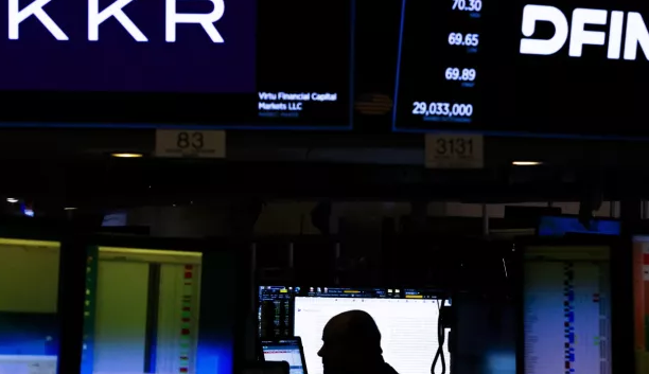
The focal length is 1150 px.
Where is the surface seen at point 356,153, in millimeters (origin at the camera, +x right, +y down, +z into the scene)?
(126, -132, 4465)

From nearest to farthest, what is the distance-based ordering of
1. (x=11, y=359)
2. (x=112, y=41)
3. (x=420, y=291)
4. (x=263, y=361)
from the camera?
(x=11, y=359) → (x=112, y=41) → (x=263, y=361) → (x=420, y=291)

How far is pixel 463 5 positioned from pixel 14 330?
185 centimetres

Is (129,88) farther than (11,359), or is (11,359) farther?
(129,88)

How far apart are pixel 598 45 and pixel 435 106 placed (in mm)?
621

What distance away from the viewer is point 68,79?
3781 millimetres

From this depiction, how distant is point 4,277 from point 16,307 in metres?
0.08

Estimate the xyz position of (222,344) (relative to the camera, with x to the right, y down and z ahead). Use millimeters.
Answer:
(-276, 427, 3117)

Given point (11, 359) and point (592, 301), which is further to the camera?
point (592, 301)

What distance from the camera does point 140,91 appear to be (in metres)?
3.79

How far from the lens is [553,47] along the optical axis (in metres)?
3.93

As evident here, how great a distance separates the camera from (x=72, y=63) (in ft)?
12.4

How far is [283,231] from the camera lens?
962 cm

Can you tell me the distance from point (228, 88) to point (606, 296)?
1.44 meters

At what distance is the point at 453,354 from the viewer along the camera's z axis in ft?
17.1

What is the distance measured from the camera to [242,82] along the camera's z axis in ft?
12.5

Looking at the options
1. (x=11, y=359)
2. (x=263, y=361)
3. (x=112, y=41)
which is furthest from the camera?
(x=263, y=361)

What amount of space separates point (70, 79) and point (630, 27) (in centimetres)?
192

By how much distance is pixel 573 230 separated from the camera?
421 cm

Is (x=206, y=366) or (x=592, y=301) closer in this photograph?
(x=206, y=366)

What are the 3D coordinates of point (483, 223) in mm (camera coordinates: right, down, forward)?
(1100, 250, 7913)

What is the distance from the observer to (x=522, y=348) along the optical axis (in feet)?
13.4

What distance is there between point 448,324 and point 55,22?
3.10 metres
